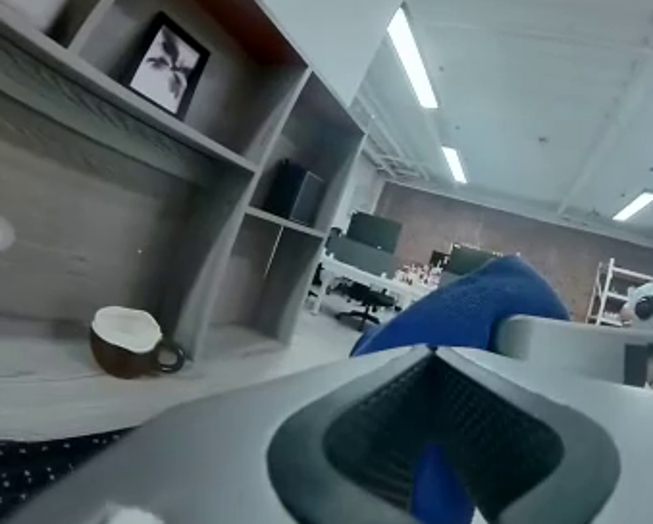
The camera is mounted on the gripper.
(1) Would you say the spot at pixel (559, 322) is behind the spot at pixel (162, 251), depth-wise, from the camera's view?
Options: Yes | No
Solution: No
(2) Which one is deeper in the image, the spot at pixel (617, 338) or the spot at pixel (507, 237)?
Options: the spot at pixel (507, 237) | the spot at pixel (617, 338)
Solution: the spot at pixel (507, 237)
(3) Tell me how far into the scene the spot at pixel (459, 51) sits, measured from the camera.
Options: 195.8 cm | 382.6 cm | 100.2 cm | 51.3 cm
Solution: 195.8 cm
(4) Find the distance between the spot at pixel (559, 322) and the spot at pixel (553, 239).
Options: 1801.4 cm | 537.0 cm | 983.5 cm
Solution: 537.0 cm
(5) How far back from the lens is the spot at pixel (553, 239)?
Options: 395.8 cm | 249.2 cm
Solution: 395.8 cm
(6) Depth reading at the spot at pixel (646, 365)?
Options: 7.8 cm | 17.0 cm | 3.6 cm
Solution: 7.8 cm
